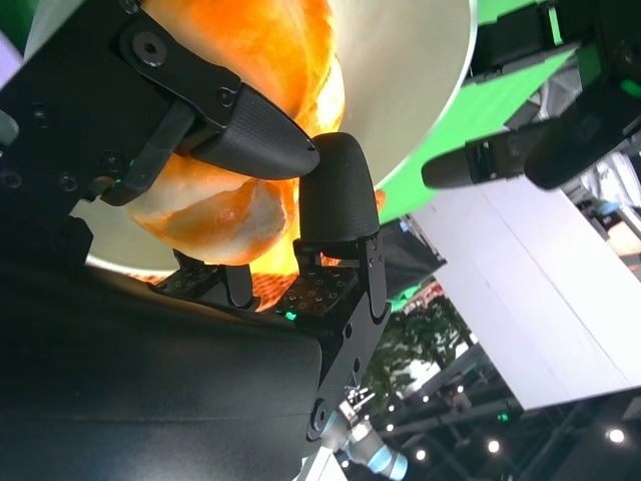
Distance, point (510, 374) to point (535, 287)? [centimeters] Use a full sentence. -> From point (510, 374) to point (535, 287) it is 66.3 cm.
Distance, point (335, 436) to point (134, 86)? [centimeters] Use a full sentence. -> From point (335, 436) to point (134, 86) it is 156.9 cm.
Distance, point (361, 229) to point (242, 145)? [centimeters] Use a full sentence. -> From point (361, 229) to point (242, 145) it is 4.5 cm.
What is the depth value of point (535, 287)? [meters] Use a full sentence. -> From where the picture was taken, point (535, 287) is about 2.353 m away.
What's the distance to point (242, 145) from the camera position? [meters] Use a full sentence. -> In this image, the depth of point (242, 145) is roughly 0.079 m.
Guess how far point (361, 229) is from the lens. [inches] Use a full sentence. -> From the viewpoint of this photo, point (361, 229) is 4.4 in away.
